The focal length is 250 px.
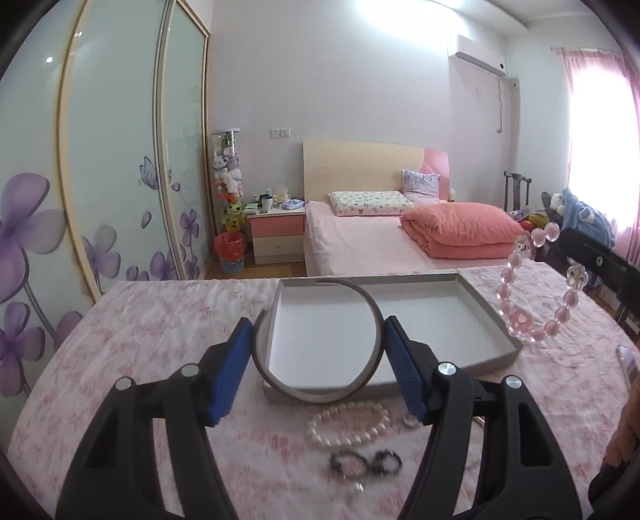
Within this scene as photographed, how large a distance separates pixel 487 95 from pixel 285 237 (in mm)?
2889

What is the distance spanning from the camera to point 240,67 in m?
1.637

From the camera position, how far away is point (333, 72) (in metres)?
1.759

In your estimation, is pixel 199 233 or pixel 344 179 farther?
pixel 344 179

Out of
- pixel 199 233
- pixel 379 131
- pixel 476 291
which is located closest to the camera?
pixel 476 291

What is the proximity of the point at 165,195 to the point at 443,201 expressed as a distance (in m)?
2.317

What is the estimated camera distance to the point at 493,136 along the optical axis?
6.941ft

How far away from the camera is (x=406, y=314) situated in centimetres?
35.9

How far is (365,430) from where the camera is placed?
0.646 feet

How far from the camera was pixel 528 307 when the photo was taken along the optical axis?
34.3cm

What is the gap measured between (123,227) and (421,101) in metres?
2.642

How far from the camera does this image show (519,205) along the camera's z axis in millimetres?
1981

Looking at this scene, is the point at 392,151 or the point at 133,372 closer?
the point at 133,372

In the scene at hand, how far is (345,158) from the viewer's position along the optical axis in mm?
2070

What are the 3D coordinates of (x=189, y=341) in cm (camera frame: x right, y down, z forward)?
(-18.3, 11.5, 30.1)

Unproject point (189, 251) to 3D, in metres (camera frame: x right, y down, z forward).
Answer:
(-0.958, -0.074, 1.647)

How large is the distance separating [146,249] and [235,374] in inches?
53.41

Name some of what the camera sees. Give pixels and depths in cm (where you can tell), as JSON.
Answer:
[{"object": "white tray", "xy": [440, 320], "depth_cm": 34.1}, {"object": "open metal bangle", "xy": [316, 340]}]
